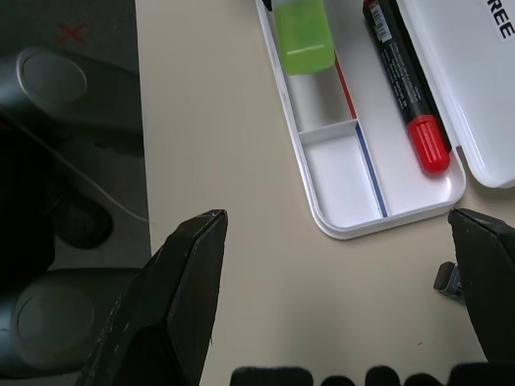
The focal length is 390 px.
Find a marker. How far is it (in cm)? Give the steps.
Location: (423, 123)
Opposite edges: (391, 88), (419, 78)
Size in pixels = √((419 - 391)² + (88 - 78)²) = 30 px
Physical size ≈ 1.7 cm
Depth = focal length · physical size / size in pixels = 390 · 1.7 / 30 = 22.1 cm
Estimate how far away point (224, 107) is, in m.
0.239
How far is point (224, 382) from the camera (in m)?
0.194
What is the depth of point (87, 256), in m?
1.016
